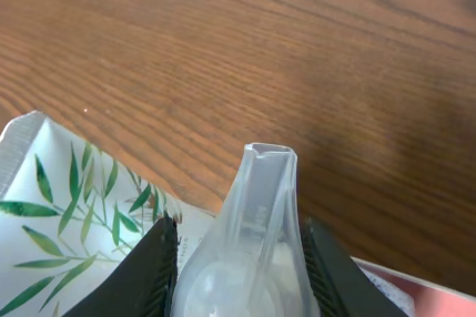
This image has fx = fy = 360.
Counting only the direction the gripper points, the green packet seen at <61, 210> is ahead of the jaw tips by 2 cm.
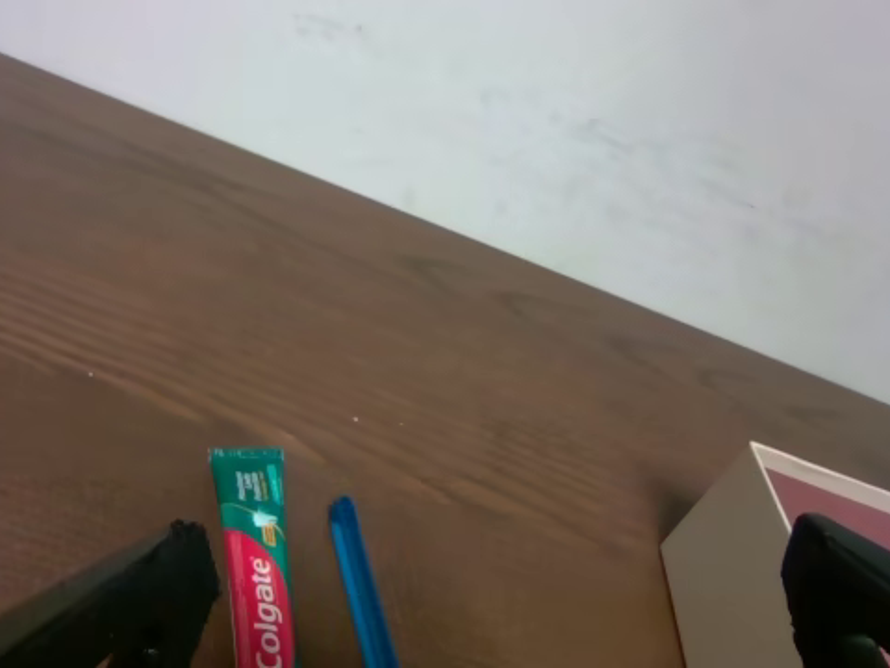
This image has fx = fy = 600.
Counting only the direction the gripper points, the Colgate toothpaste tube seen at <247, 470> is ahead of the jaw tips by 15 cm.
